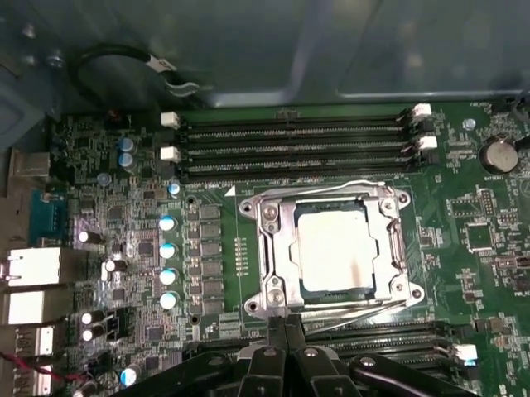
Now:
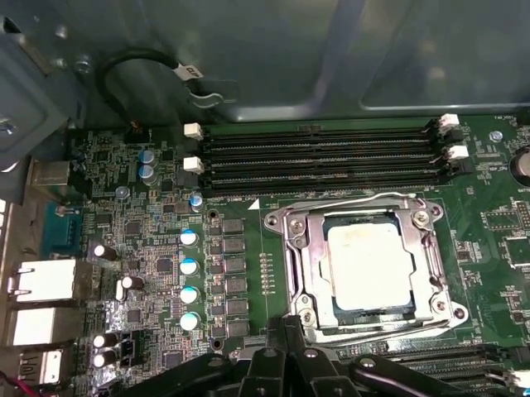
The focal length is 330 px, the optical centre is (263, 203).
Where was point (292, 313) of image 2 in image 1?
[263, 294]
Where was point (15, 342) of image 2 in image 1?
[10, 322]
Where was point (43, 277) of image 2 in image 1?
[31, 264]
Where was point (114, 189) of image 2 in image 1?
[96, 176]
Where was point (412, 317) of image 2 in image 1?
[372, 297]
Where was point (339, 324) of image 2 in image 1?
[305, 303]
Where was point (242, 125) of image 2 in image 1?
[220, 111]
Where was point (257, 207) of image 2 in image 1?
[233, 193]
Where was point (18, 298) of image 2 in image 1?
[10, 283]
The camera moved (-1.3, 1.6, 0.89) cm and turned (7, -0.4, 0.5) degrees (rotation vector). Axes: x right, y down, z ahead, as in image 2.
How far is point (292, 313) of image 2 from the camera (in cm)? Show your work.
Same point in image 1: (263, 294)
Lens distortion: small
Corrected for the turn = (263, 294) rotated by (-7, 0.4, -0.5) degrees = (266, 339)
Shift in x = 266 - 292 = -26 px
Pixels from centre = 266 - 263 = 3 px
Depth = (focal length * move right - pixels from centre * move ahead) / shift = (330 * (-1.3) - 3 * 0.89) / (-26) = (-429 - 2.67) / (-26) = -431.67 / (-26) = 16.6 cm
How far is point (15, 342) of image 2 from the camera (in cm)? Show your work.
Same point in image 1: (10, 322)
Lens distortion: small
Corrected for the turn = (10, 322) rotated by (-7, 0.4, -0.5) degrees = (1, 371)
Shift in y = 371 - 342 = 29 px
Pixels from centre = 371 - 203 = 168 px
Depth = (focal length * move down - pixels from centre * move ahead) / shift = (330 * 1.6 - 168 * 0.89) / 29 = (528 - 149.52) / 29 = 378.48 / 29 = 13.1 cm
